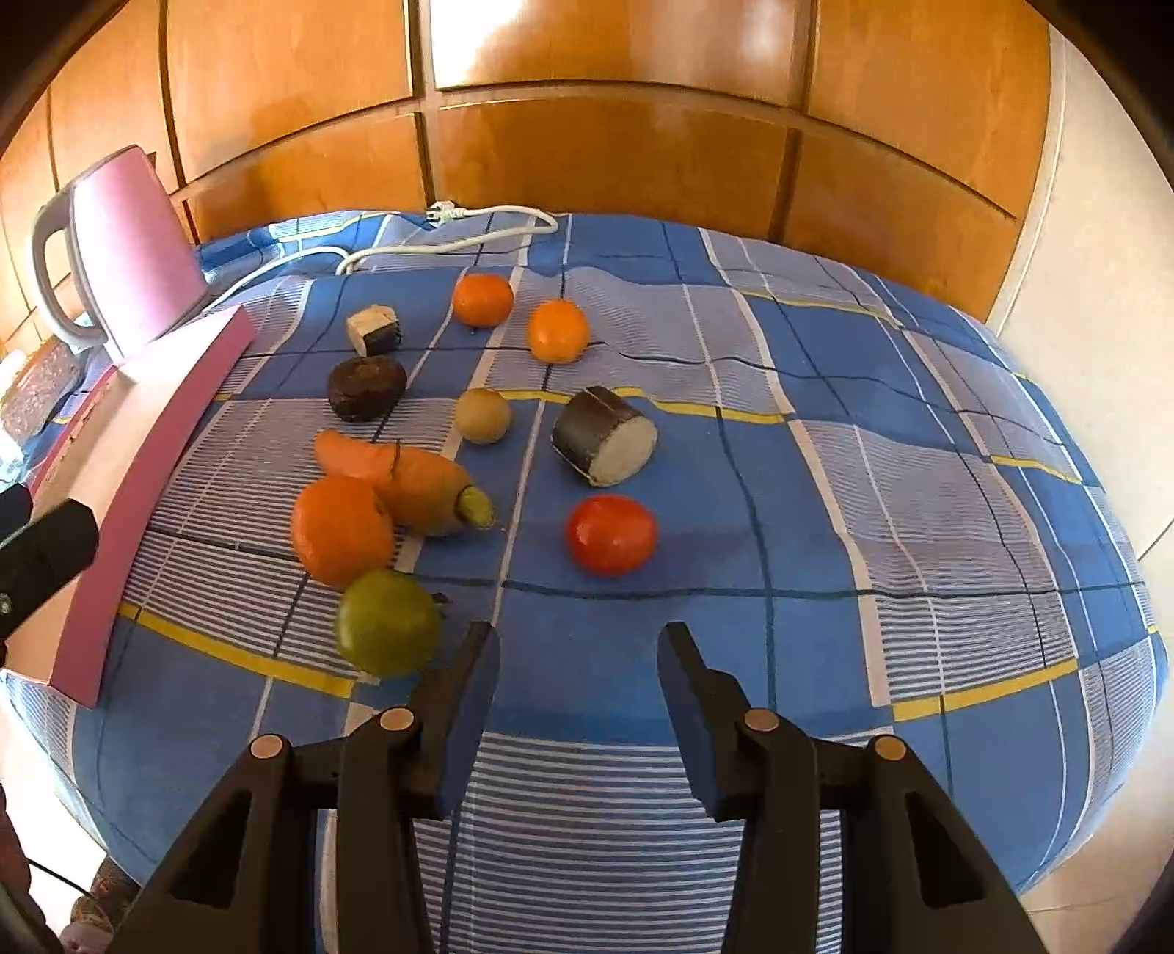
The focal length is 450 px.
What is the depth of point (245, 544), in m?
0.161
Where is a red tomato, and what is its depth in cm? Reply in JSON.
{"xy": [609, 528], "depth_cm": 14.9}
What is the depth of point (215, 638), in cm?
13.2
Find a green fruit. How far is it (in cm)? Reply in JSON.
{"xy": [389, 621], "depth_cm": 11.8}
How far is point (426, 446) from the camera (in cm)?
20.2
